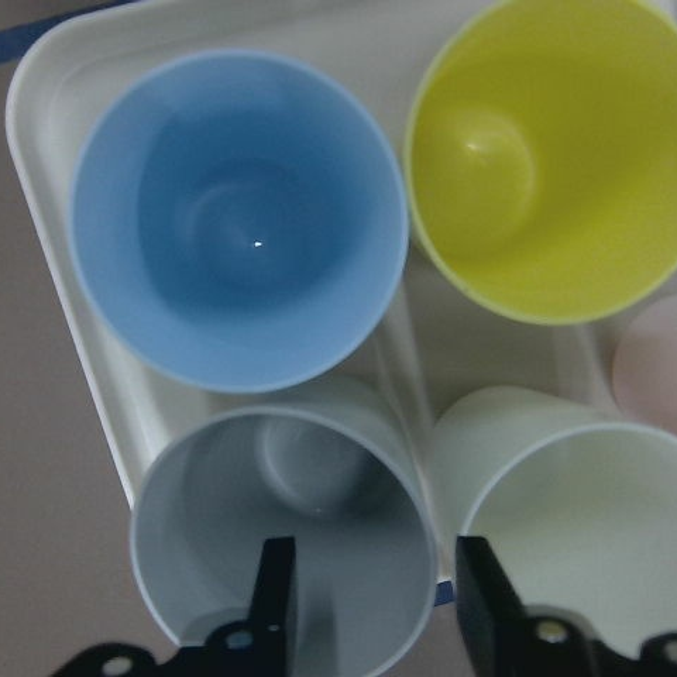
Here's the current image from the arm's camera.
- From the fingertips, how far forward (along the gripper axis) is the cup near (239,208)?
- 2.9in
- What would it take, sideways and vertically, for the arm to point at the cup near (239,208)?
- Left 1.7in; up 3.7in
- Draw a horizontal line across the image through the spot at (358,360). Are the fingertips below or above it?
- Below
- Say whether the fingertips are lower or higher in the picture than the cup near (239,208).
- Lower
